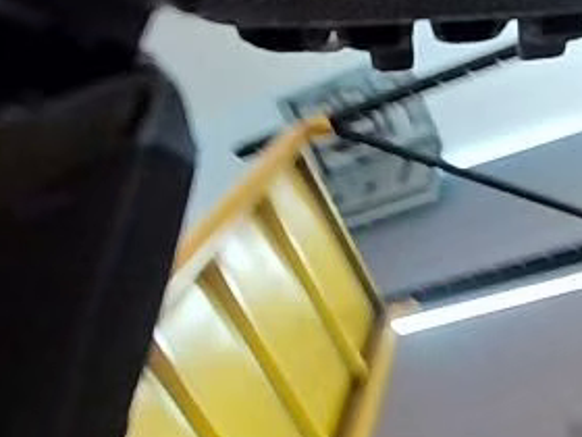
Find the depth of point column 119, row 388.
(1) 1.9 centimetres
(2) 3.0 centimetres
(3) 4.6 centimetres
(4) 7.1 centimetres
(4)
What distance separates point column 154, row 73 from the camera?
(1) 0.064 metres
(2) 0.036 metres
(1)
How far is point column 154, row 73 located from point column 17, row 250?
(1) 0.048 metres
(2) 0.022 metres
(2)
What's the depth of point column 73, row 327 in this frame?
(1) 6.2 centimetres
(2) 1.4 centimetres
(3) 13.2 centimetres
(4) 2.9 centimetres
(1)
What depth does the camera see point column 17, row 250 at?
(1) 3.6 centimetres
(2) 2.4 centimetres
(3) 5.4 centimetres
(3)
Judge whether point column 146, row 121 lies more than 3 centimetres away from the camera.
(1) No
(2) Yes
(2)
